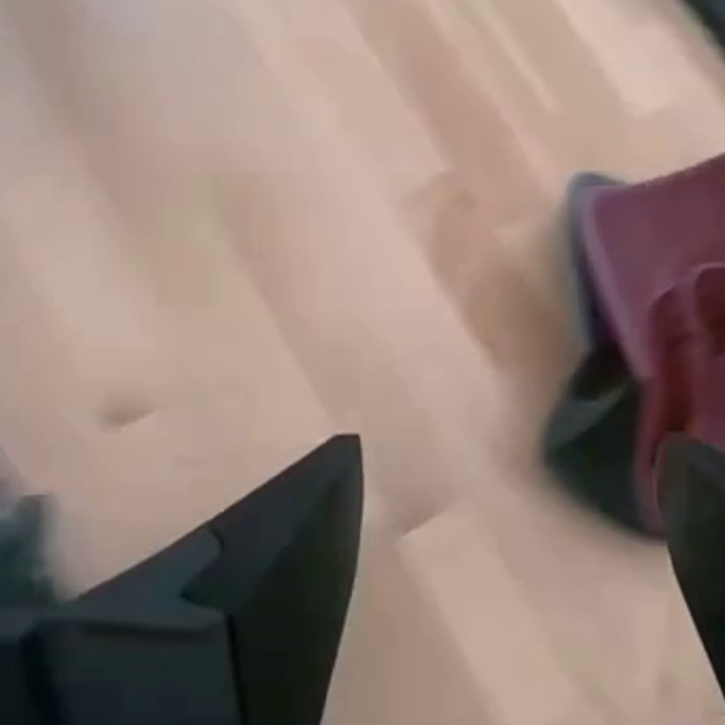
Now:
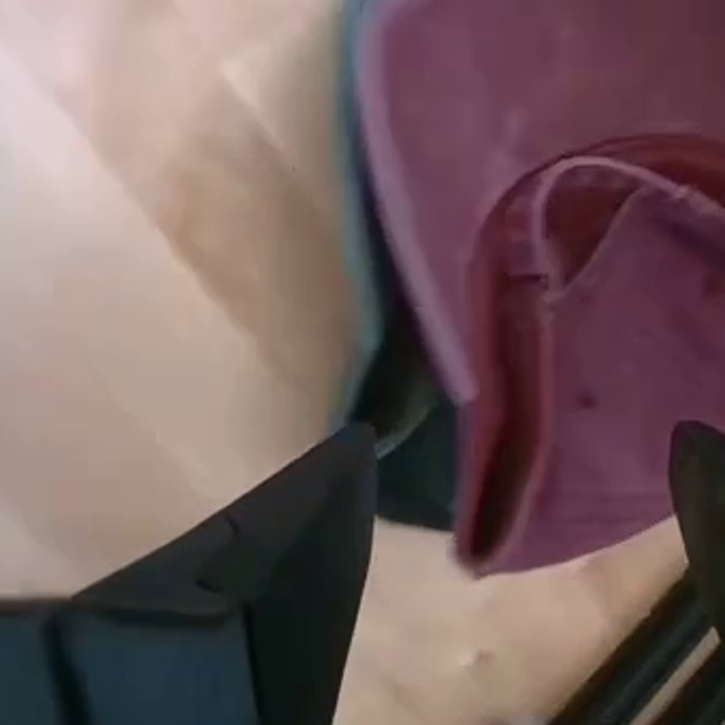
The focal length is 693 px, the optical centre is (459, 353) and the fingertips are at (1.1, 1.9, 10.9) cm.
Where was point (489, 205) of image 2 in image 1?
[657, 296]
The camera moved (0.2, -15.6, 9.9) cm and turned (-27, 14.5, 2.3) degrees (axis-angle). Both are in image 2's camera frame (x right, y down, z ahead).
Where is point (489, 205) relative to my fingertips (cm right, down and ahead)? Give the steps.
In image 1: (657, 296)
Lens distortion: small
Without the rotation = (657, 296) rotated by (27, -14.5, -2.3) degrees = (481, -72)
Parallax in y = -72 − 205 = -277 px
Pixels from centre = -72 − 353 = -425 px
Depth = (focal length × move down − pixels from centre × move ahead) ÷ parallax = (693 × (-15.6) − (-425) × 9.9) ÷ (-277) = (-10810.8 − (-4207.5)) ÷ (-277) = -6603.3 ÷ (-277) = 23.8 cm
Right of the camera = (x − centre x) × depth ÷ focal length = (489 − 459) × 23.8 ÷ 693 = 1.0 cm
Down from the camera = (y − centre y) × depth ÷ focal length = (205 − 353) × 23.8 ÷ 693 = -5.1 cm
Offset = (right, down, depth) − fingertips = (1.0, -5.1, 23.8) − (1.1, 1.9, 10.9) = (-0.1, -7.0, 12.9) cm
Would closing now pinch that exact spot? no
